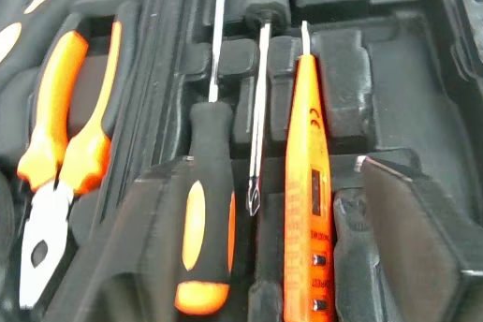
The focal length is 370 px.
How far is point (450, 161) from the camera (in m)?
0.14
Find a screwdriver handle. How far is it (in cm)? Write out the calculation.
Location: (210, 230)
Edge pixels: (201, 314), (218, 102)
Span in the image = √((218 - 201)² + (314 - 102)²) = 213 px
Actual span ≈ 8.1 cm
Distance = focal length × actual span / span in the image = 370 × 8.1 / 213 = 14.1 cm
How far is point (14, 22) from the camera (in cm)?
20.3
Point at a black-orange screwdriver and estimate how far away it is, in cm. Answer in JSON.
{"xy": [307, 246], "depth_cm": 11.6}
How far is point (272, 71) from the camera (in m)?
0.16
